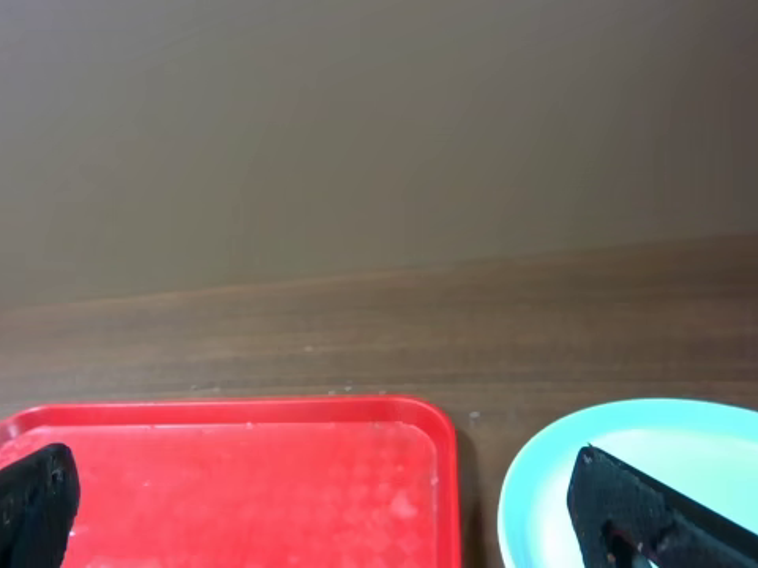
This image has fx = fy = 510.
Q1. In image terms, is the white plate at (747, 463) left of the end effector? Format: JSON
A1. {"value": false}

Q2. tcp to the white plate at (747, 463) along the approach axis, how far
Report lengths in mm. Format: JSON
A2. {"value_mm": 143}

